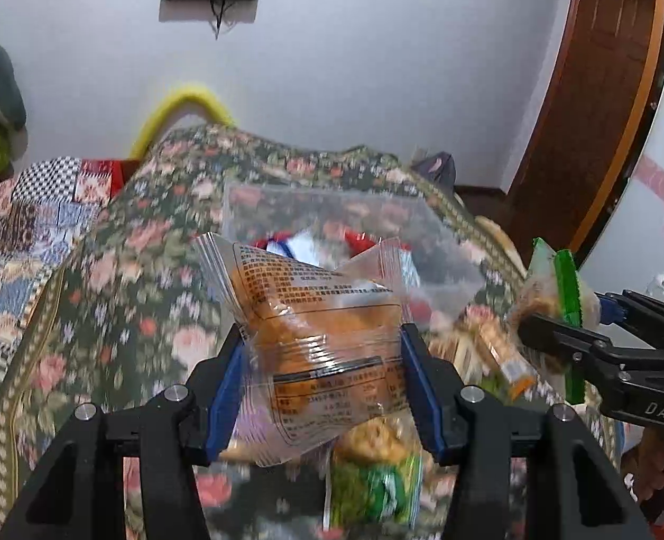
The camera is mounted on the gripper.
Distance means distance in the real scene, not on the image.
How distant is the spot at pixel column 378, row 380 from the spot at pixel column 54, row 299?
44 cm

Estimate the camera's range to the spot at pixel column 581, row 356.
11 cm

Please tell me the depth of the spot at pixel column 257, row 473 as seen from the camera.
20 cm

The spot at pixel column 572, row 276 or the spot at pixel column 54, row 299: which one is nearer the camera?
the spot at pixel column 572, row 276

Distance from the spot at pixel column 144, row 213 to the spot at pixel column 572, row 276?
49 cm

